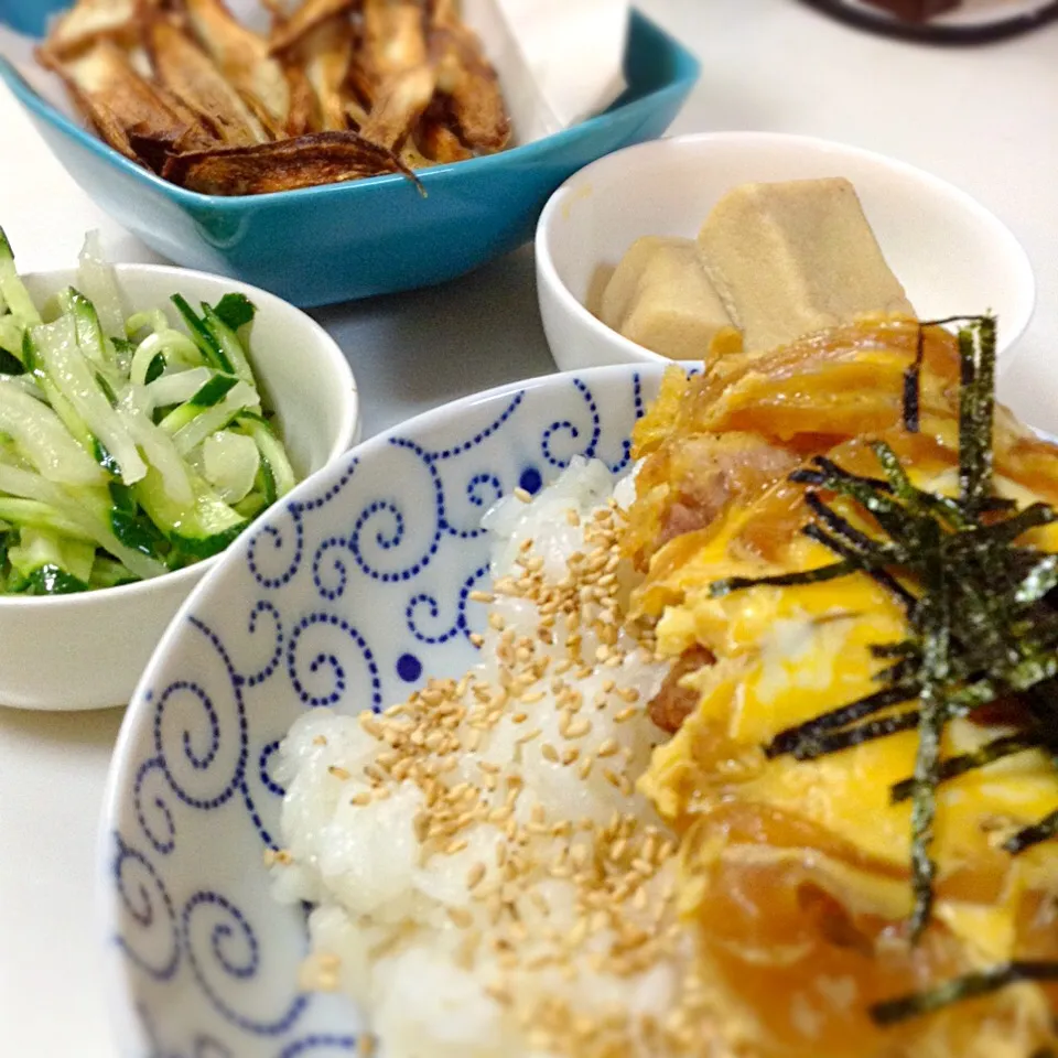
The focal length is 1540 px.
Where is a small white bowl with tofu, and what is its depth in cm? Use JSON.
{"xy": [760, 251], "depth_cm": 36.4}
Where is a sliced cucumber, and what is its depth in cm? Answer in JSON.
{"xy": [85, 393], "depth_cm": 33.0}
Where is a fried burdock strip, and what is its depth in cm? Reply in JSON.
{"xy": [283, 164], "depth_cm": 36.2}
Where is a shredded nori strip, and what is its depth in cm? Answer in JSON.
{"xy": [837, 720], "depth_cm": 24.6}
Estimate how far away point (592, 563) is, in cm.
30.5
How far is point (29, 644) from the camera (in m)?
0.291
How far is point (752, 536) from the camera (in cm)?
26.5
